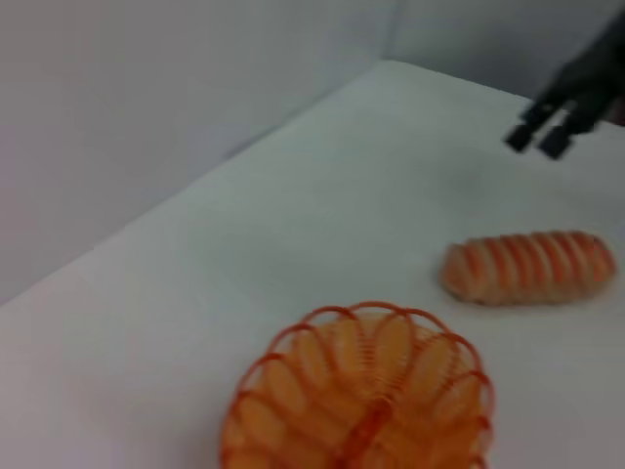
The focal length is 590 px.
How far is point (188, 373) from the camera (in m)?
0.382
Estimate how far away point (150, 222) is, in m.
0.502
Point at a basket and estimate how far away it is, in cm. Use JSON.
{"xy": [361, 401], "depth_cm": 36.7}
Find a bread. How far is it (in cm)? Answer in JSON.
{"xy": [530, 266], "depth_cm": 43.9}
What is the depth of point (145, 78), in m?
0.435
